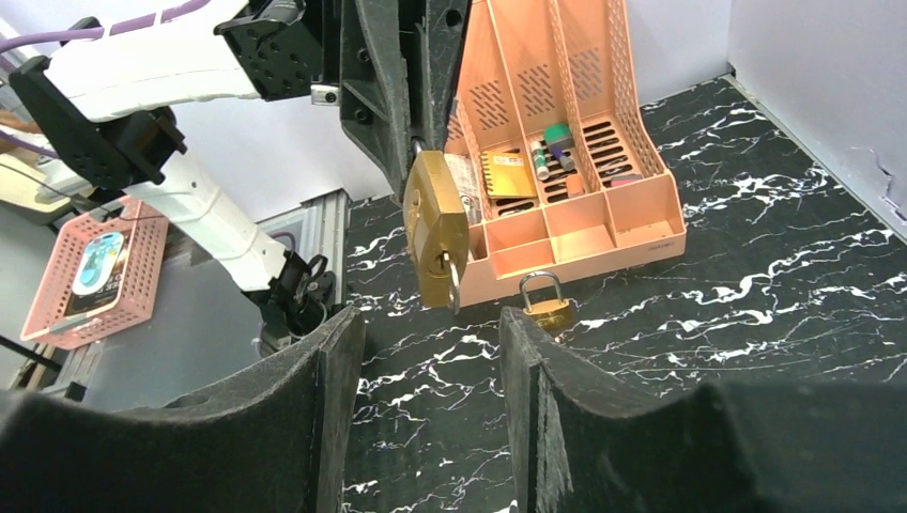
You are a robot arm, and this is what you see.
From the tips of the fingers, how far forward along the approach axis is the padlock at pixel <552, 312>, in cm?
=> 23.0
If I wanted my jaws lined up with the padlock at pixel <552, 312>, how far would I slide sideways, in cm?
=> right by 13.0
